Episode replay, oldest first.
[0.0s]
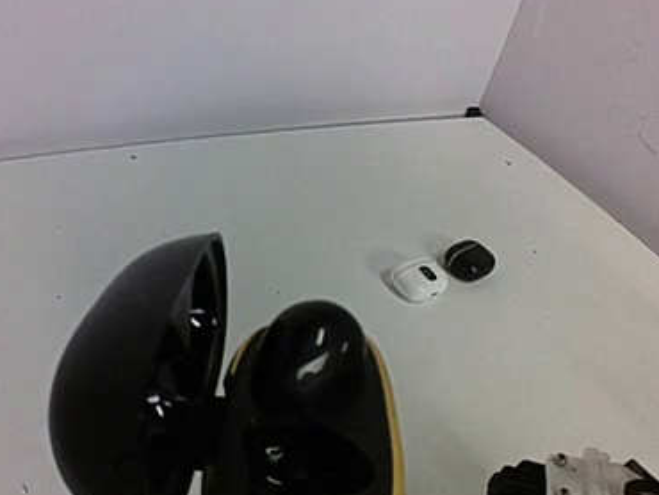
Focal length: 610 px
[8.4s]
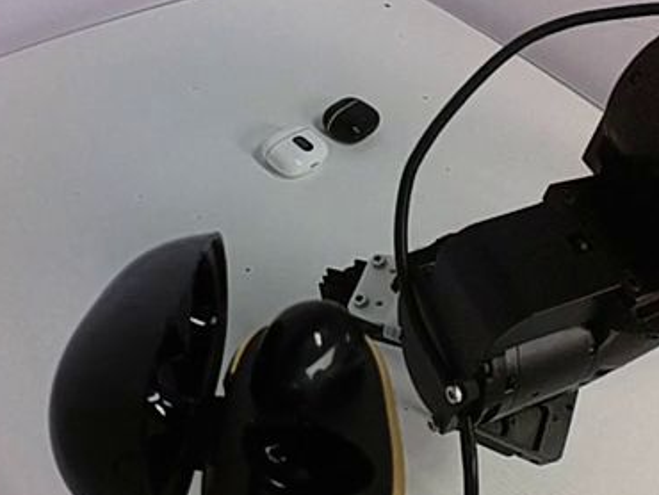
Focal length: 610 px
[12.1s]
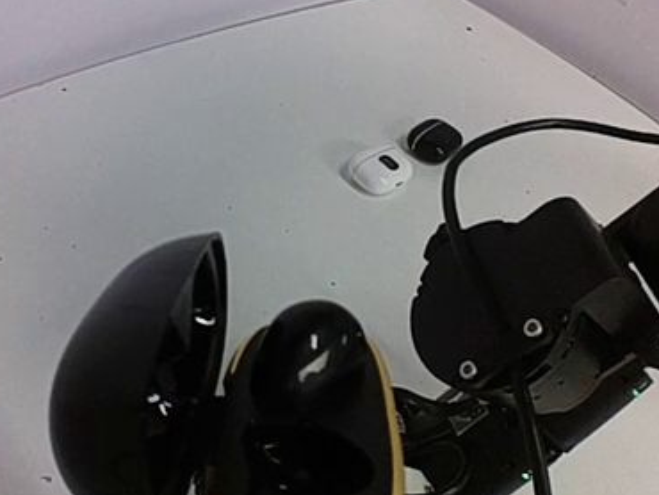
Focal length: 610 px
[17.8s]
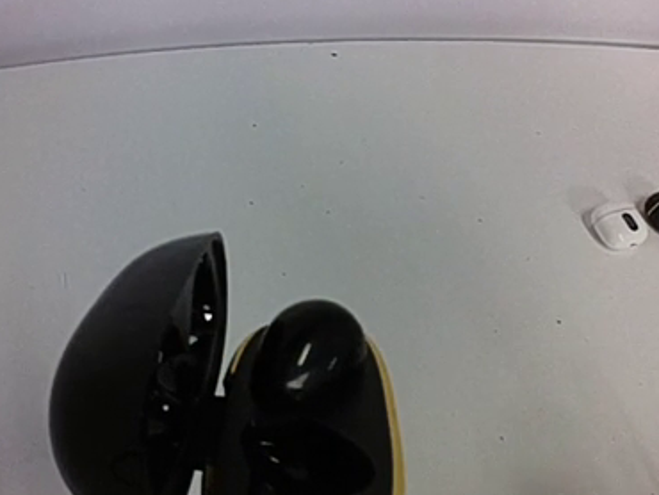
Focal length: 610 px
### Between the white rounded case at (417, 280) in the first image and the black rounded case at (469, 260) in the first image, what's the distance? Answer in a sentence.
A straight line from the white rounded case at (417, 280) in the first image to the black rounded case at (469, 260) in the first image would be 0.081 m long.

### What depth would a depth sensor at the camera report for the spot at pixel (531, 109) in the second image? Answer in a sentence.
The distance from the camera to the spot at pixel (531, 109) in the second image is 0.684 m.

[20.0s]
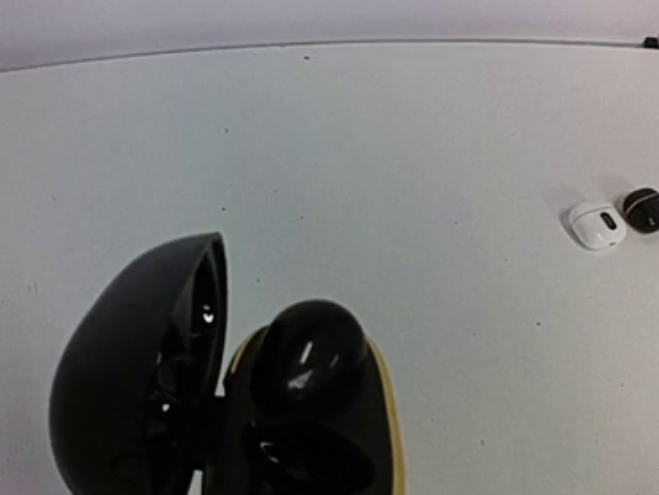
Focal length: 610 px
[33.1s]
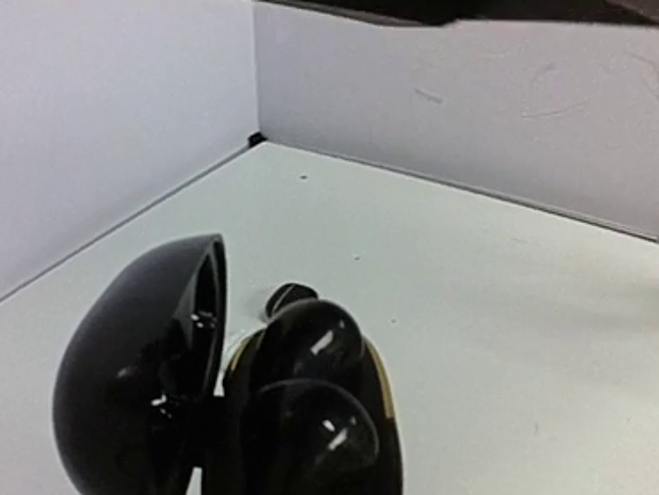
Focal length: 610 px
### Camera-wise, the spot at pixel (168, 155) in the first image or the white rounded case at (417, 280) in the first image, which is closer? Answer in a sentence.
Comparing the spot at pixel (168, 155) in the first image with the white rounded case at (417, 280) in the first image, the nearer to the camera is the white rounded case at (417, 280) in the first image.

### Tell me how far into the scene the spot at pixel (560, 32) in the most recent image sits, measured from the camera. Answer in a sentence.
The spot at pixel (560, 32) in the most recent image lies at roughly 0.724 m from the camera.

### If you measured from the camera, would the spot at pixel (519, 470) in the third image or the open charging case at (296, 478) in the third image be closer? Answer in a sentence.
Of the two, the spot at pixel (519, 470) in the third image and the open charging case at (296, 478) in the third image, the one nearest the camera is the open charging case at (296, 478) in the third image.

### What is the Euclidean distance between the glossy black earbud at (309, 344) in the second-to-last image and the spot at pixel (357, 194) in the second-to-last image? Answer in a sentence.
Taking depth into account, the glossy black earbud at (309, 344) in the second-to-last image and the spot at pixel (357, 194) in the second-to-last image are 0.401 m apart.

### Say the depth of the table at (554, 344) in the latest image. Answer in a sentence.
The camera depth at the table at (554, 344) in the latest image is 0.566 m.

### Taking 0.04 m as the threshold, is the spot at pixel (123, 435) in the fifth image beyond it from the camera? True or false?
True.

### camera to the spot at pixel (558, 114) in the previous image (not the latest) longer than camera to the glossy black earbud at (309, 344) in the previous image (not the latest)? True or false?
True.

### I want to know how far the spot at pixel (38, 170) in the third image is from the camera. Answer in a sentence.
The camera is separated from the spot at pixel (38, 170) in the third image by 0.472 m.

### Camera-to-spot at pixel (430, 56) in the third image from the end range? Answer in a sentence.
The spot at pixel (430, 56) in the third image from the end has a depth from the camera of 0.629 m.

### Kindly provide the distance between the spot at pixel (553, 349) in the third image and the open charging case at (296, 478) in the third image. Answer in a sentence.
The direct distance between the spot at pixel (553, 349) in the third image and the open charging case at (296, 478) in the third image works out to 0.119 m.

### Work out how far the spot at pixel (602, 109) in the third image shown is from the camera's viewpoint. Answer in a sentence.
The distance from the camera to the spot at pixel (602, 109) in the third image shown comes out to 0.706 m.

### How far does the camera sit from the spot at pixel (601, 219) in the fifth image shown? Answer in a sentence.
The distance from the camera to the spot at pixel (601, 219) in the fifth image shown is 0.492 m.

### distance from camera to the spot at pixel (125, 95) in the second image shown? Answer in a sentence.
The camera depth at the spot at pixel (125, 95) in the second image shown is 0.534 m.

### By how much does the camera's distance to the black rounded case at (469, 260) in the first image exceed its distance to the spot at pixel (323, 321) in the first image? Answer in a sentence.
The depth of the black rounded case at (469, 260) in the first image exceeds that of the spot at pixel (323, 321) in the first image by 0.518 m.

